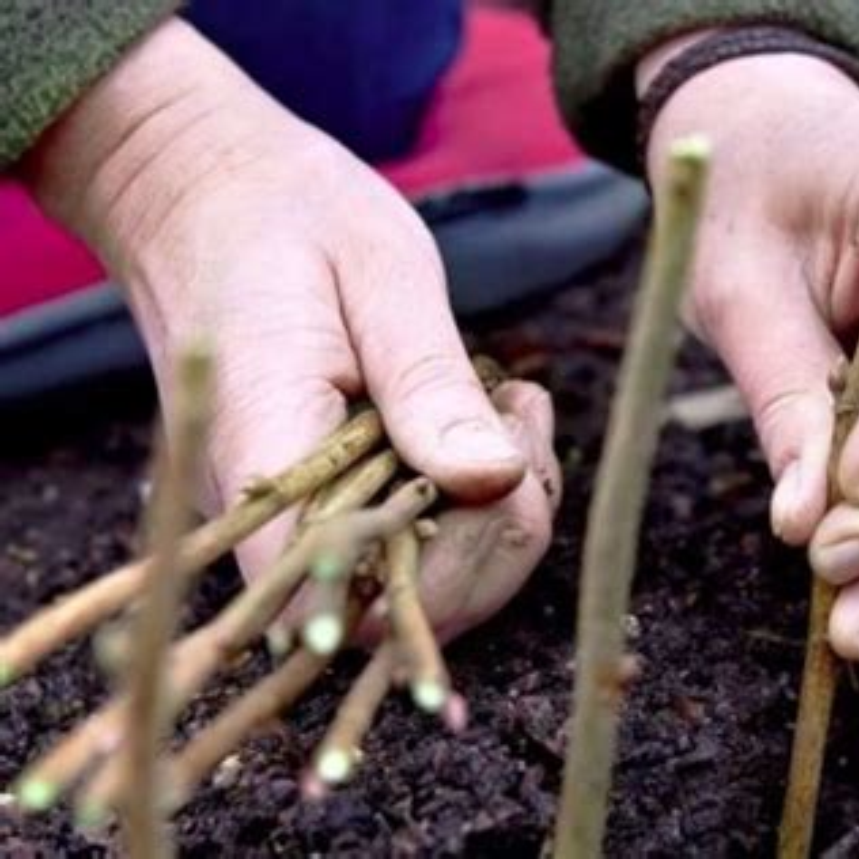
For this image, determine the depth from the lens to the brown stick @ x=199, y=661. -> 86 centimeters
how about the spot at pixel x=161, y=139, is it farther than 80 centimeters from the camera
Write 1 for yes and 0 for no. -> 1
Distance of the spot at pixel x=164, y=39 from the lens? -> 112 centimeters
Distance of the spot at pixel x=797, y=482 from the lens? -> 101 centimeters
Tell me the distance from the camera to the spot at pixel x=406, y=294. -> 103 centimeters
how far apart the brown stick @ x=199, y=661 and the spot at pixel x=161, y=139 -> 29 centimeters
